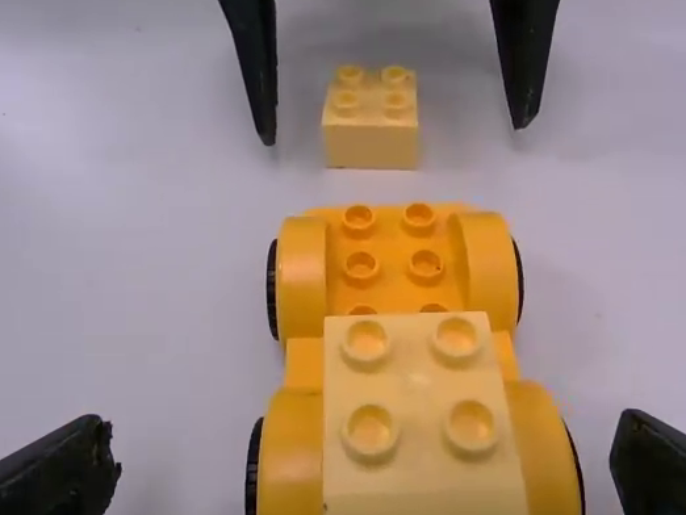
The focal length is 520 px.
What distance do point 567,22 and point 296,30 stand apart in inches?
5.21

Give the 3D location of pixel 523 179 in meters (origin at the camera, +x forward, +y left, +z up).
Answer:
(0.179, -0.063, 0.027)

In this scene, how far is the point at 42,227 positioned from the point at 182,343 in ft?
0.232

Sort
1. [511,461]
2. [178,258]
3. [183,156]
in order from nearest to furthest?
[511,461]
[178,258]
[183,156]

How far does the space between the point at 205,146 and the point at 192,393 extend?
100 mm

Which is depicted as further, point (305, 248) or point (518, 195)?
point (518, 195)

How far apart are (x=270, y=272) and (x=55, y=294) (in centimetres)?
7.4

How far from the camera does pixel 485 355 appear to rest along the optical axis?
0.094 metres

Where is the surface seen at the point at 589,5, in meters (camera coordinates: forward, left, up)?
(0.256, -0.126, 0.129)

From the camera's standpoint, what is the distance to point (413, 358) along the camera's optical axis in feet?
0.309

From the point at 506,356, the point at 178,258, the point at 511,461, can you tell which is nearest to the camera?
the point at 511,461

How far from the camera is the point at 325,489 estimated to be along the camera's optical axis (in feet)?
0.269

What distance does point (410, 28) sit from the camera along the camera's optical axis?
9.75 inches

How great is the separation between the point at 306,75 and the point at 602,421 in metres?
0.175

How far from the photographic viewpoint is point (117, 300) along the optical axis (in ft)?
0.501

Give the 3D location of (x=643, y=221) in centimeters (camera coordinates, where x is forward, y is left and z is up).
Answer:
(16.4, -9.8, 1.2)

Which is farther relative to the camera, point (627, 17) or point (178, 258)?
point (627, 17)

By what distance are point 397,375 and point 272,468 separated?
0.087 feet

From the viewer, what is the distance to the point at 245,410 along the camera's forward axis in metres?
0.130

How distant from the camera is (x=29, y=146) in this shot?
0.199m

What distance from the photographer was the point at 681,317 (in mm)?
141

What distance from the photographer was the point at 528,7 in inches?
6.24
